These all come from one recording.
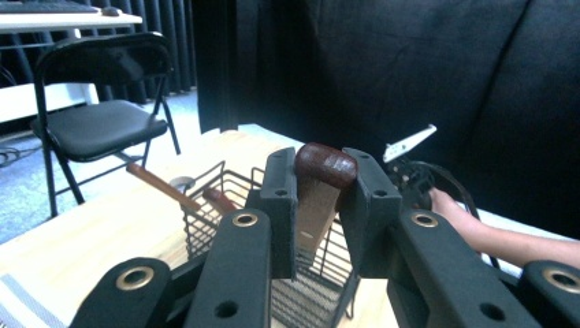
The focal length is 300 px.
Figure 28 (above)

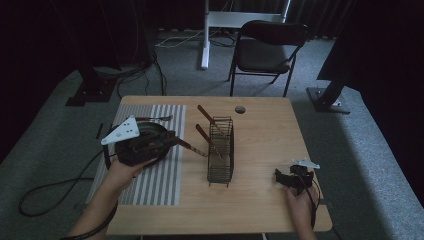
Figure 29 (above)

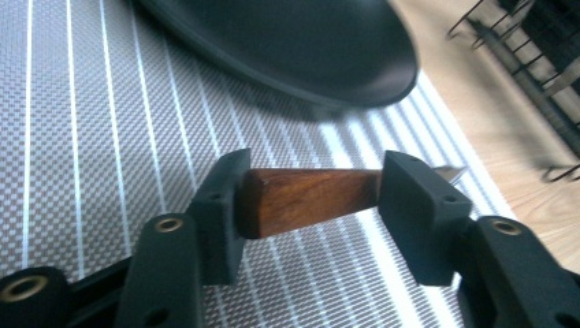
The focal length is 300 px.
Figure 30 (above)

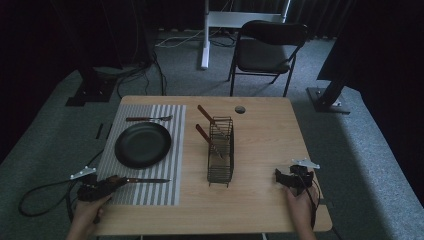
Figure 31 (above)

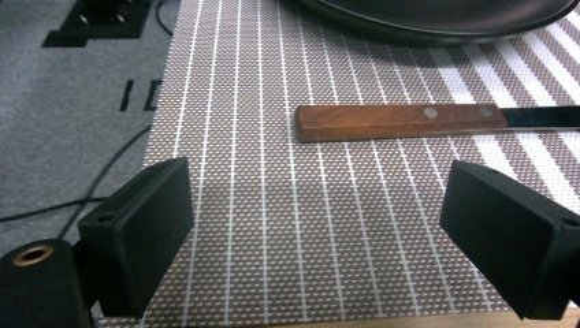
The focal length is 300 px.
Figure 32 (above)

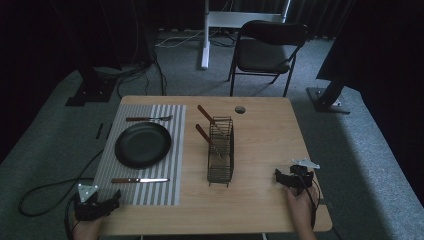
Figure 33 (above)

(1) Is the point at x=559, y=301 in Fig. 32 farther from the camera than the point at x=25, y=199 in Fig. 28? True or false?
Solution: False
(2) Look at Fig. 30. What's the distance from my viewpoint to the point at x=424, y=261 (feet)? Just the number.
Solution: 0.3
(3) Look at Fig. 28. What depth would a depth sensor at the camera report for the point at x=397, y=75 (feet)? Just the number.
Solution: 4.4
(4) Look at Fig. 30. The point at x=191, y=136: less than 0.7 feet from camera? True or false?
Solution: True
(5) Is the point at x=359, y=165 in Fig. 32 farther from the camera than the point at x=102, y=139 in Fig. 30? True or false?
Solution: True
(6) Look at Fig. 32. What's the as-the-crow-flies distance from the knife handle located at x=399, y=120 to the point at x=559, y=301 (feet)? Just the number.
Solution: 0.3
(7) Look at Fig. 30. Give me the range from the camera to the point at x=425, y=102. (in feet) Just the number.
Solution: 0.8
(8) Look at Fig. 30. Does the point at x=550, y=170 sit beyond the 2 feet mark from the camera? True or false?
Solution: False
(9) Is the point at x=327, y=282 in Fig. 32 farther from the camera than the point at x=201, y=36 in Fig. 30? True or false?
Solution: False
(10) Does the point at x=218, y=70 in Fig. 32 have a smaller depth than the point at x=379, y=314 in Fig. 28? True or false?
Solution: True
